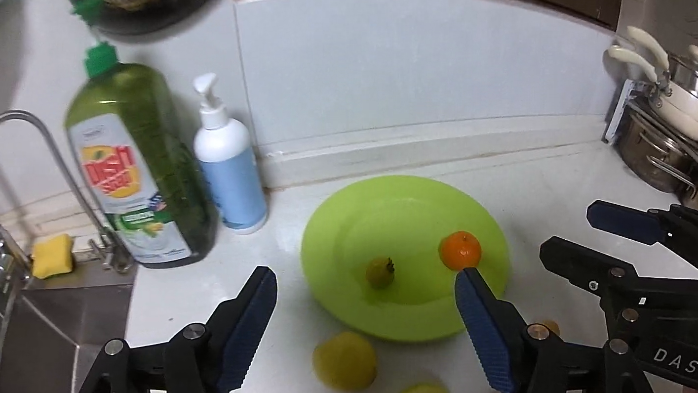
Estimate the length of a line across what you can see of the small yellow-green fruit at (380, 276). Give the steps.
True size ≈ 3.1 cm
Edges: (380, 257), (380, 289)
Size in the image = 289 - 257 = 32 px
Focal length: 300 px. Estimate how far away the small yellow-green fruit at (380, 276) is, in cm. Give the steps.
Distance = focal length · true size / size in the image = 300 · 3.1 / 32 = 29.1 cm
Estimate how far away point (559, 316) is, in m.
0.254
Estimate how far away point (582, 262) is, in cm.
11.4
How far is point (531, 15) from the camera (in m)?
0.340
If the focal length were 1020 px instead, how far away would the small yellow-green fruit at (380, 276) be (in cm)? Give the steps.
Distance = focal length · true size / size in the image = 1020 · 3.1 / 32 = 98.8 cm
